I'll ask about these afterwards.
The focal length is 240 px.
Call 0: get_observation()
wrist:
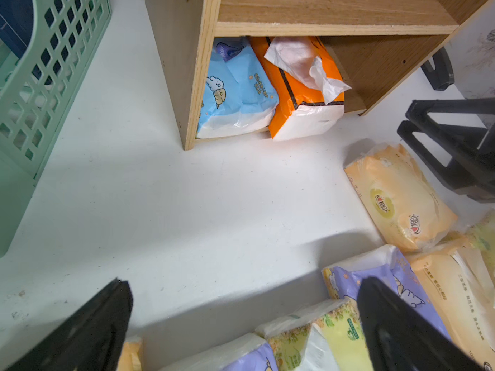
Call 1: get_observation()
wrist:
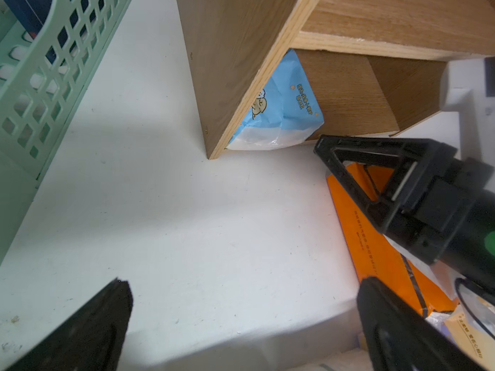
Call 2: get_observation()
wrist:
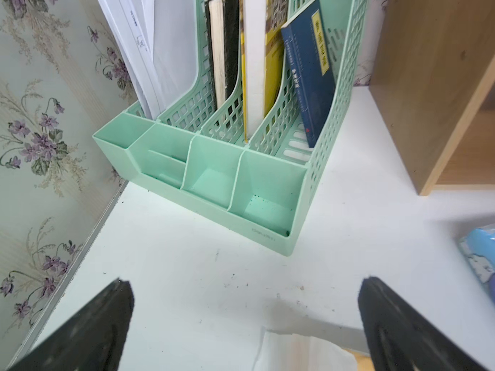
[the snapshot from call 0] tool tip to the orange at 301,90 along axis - 217 mm
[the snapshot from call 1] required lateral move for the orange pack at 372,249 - right
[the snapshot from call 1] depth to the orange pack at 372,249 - 263 mm
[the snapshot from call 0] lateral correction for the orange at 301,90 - right
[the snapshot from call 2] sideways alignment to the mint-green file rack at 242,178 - left 6 mm
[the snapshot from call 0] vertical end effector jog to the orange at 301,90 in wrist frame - up 23 mm
